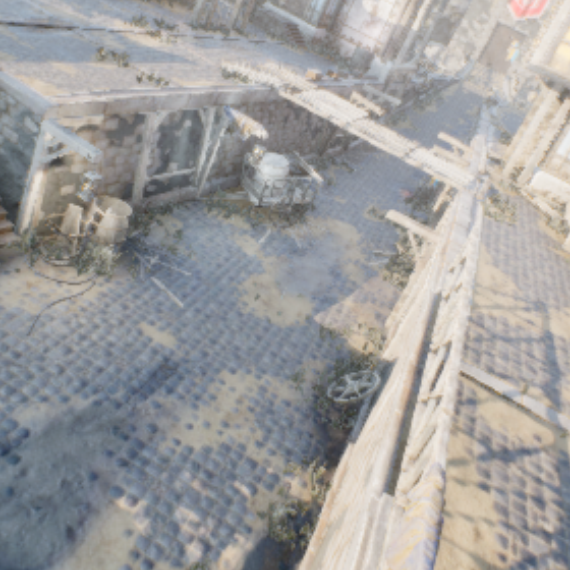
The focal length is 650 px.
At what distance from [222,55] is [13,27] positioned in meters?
8.03

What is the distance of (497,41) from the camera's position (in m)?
59.4

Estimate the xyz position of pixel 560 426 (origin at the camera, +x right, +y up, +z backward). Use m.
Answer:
(4.25, -2.12, -10.38)

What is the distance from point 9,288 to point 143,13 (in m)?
14.2

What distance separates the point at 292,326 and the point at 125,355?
15.1 ft

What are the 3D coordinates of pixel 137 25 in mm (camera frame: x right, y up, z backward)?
(-4918, 8696, -20829)

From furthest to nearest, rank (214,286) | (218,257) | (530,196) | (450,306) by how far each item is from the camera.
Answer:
1. (530,196)
2. (218,257)
3. (214,286)
4. (450,306)

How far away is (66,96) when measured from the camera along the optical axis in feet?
44.5

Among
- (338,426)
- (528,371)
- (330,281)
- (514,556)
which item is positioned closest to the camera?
(514,556)

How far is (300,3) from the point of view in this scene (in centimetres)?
3048

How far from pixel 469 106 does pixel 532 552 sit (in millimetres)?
37026

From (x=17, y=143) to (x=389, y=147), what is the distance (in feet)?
36.9

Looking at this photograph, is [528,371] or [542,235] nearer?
[528,371]

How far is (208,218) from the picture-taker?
19.0 m

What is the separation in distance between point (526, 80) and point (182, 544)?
2361 inches

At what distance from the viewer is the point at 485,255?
15.7m

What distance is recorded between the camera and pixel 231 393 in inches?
518

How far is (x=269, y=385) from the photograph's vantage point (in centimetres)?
1385

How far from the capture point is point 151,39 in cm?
2033

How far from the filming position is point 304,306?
672 inches

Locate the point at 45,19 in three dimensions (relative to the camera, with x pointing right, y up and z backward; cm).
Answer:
(-675, 754, -1762)

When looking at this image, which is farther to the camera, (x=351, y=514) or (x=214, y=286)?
(x=214, y=286)

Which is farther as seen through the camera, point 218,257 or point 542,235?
point 542,235
